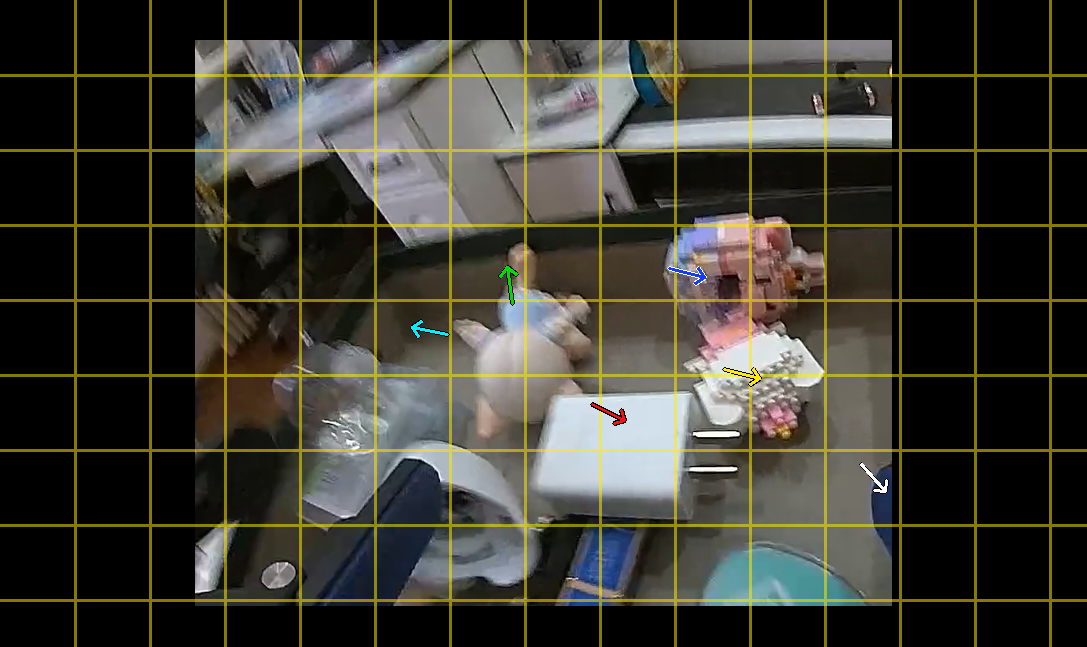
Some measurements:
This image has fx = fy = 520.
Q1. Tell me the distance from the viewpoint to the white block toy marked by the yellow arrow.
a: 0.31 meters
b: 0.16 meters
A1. b: 0.16 meters

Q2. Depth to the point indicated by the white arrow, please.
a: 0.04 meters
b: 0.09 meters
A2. b: 0.09 meters

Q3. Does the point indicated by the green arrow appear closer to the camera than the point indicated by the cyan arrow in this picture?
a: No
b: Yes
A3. b: Yes

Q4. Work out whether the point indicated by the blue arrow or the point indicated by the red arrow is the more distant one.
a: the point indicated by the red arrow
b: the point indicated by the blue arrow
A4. b: the point indicated by the blue arrow

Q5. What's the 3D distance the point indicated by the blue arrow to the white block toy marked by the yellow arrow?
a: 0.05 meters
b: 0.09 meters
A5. a: 0.05 meters

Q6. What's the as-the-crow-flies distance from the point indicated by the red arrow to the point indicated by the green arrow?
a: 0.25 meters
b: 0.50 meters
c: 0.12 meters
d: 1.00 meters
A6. c: 0.12 meters

